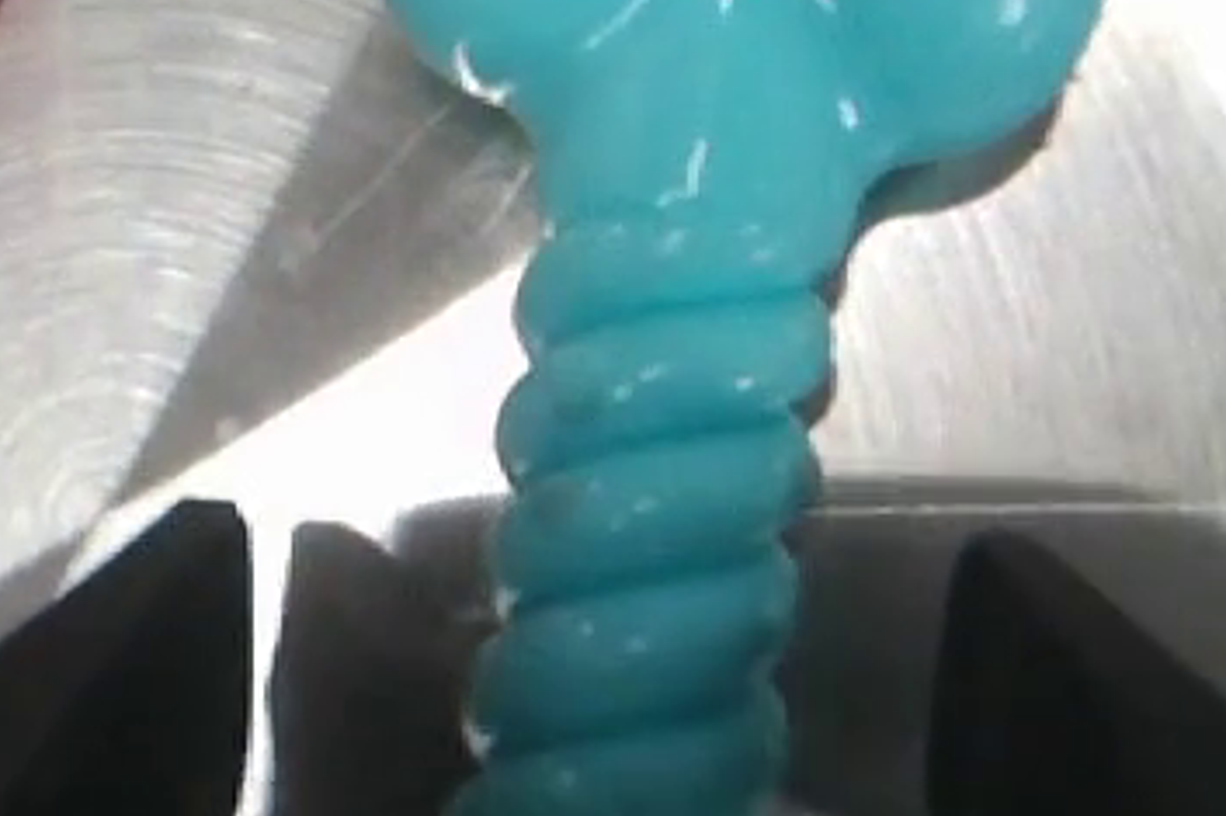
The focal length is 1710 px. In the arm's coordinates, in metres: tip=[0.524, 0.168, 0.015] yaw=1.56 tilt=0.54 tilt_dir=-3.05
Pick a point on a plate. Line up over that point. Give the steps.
Plate: at (60, 203)
Going straight down, the gripper lands at: (584, 691)
Gap right in the image ~ -0.047 m
Gap up in the image ~ 0.038 m
Image right, in the arm's axes = (cos(yaw), sin(yaw)) = (cos(1.56), sin(1.56)) = (0.011, 1.000)
Image up, in the arm's axes = (-sin(yaw), cos(yaw)) = (-1.000, 0.011)
Move = gap right * image right + gap up * image up = -0.047 * (0.011, 1.000) + 0.038 * (-1.000, 0.011) = (-0.039, -0.047) m
Goal = tip + move = (0.524, 0.168) + (-0.039, -0.047) = (0.485, 0.121) m
Distance to move = sqrt((-0.039)**2 + (-0.047)**2) = 0.061 m
Lined up already (within 0.02 m)? 0.061 >= 0.02, so no
